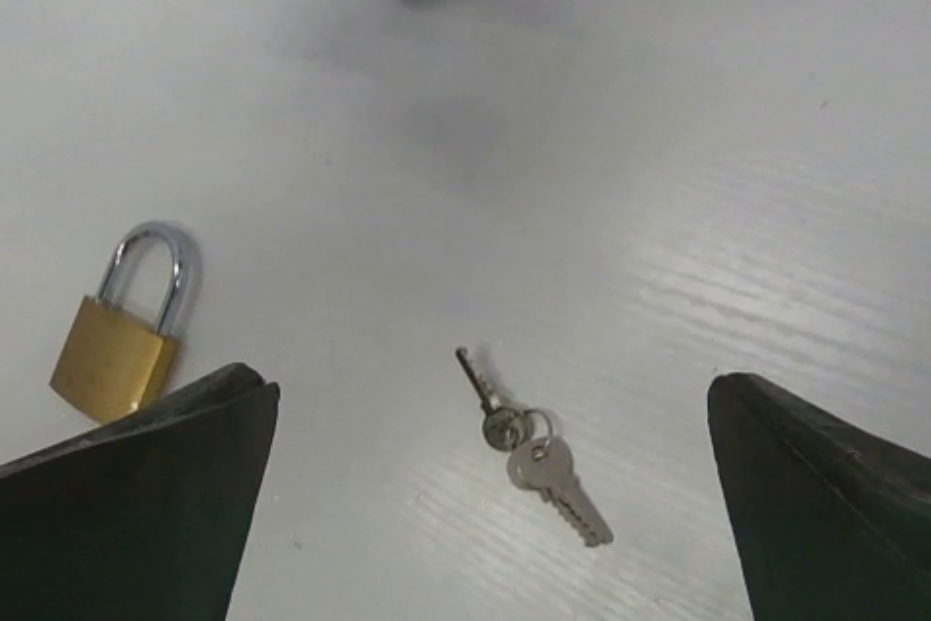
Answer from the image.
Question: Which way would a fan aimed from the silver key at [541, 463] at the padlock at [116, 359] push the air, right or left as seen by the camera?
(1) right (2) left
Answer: (2)

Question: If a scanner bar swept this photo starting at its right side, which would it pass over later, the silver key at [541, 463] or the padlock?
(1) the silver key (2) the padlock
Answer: (2)

